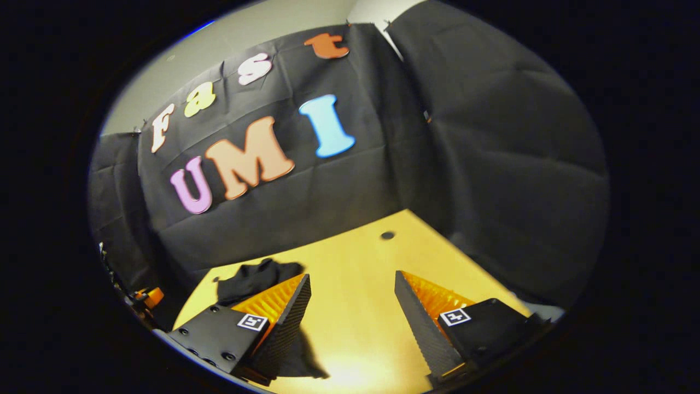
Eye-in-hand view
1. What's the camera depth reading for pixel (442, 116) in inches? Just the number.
24.9
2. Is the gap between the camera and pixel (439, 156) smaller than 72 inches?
yes
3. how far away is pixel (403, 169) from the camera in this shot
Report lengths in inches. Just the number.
31.4
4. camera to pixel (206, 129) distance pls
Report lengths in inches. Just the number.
23.1
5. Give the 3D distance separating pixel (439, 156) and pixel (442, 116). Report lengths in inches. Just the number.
9.8
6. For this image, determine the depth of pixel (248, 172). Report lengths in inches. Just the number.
27.1
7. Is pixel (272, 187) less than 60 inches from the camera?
yes
